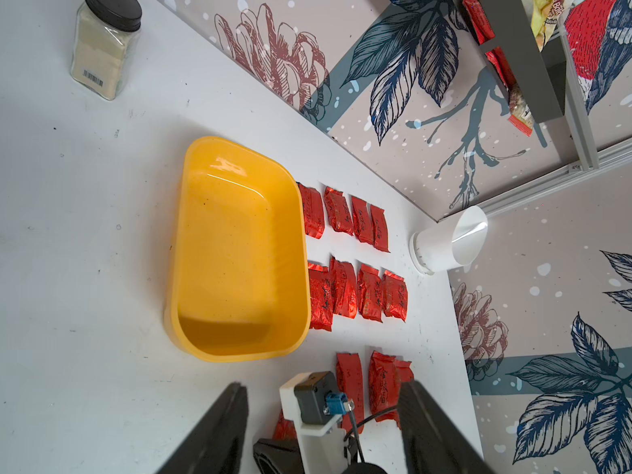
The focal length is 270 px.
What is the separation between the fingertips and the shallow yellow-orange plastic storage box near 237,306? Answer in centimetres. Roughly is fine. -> 28 centimetres
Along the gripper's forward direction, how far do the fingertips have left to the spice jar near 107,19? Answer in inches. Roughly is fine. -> 10 inches
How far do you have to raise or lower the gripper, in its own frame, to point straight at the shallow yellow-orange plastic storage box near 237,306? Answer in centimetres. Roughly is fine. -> 14 centimetres down
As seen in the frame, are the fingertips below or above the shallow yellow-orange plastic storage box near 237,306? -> below
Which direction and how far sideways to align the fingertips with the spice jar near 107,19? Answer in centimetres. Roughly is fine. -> 20 centimetres to the left
